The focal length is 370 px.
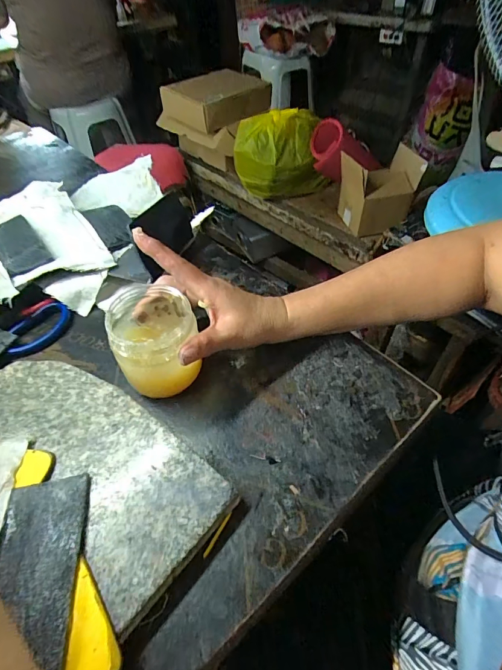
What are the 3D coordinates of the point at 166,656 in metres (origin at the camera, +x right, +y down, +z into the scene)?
(-0.053, 0.200, 0.231)

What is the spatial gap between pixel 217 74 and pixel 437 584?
123.0 centimetres

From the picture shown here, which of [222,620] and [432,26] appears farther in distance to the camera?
[432,26]

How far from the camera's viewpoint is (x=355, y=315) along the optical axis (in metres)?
0.360

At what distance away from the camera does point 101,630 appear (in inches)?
8.76

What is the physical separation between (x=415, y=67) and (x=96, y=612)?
2.217m

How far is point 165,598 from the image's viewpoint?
0.249 meters

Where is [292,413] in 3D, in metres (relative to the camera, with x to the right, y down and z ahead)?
(0.037, 0.071, 0.333)

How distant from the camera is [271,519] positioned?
278mm

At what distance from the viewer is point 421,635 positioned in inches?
11.91

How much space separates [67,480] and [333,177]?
0.989 metres

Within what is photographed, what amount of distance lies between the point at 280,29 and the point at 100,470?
1869mm

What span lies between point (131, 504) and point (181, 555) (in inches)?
2.09

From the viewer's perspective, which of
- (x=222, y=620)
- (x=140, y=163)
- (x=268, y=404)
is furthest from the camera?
(x=140, y=163)

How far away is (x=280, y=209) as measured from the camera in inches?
41.72

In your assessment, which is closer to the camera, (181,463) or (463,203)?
(181,463)

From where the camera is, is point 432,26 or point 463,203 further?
point 432,26

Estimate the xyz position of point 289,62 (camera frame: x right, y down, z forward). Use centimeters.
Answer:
(17.6, -123.1, 167.6)

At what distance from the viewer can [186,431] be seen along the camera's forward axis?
330mm

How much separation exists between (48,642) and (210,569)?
0.100 m

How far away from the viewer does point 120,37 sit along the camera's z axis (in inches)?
55.40

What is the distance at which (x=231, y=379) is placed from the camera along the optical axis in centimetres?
36.2

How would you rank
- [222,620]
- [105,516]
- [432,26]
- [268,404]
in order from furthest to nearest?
1. [432,26]
2. [268,404]
3. [105,516]
4. [222,620]
